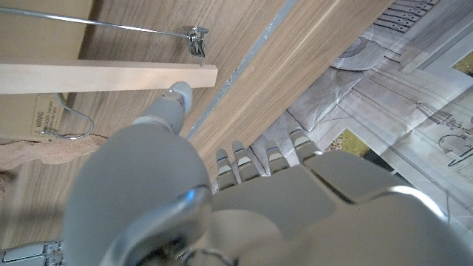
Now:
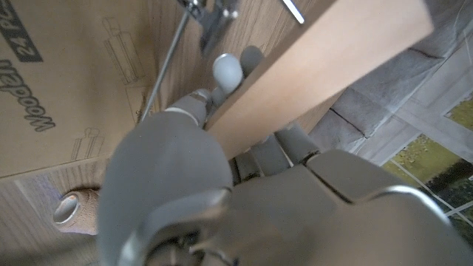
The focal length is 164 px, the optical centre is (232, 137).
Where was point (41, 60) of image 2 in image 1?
out of view
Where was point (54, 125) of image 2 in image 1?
out of view
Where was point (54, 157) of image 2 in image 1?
out of view
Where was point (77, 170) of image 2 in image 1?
out of view
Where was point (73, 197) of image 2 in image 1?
out of view
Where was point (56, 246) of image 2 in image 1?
out of view
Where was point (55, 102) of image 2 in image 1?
out of view
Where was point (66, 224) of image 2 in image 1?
out of view
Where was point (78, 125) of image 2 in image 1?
out of view
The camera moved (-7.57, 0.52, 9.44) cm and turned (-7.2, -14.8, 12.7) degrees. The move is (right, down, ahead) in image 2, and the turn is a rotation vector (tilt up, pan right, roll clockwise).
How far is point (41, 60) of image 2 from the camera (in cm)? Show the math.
Same point in image 1: out of view, so can't triangulate
Depth ≈ 9.1 cm
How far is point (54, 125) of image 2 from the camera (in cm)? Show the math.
Same point in image 1: out of view, so can't triangulate
Depth ≈ 11.5 cm
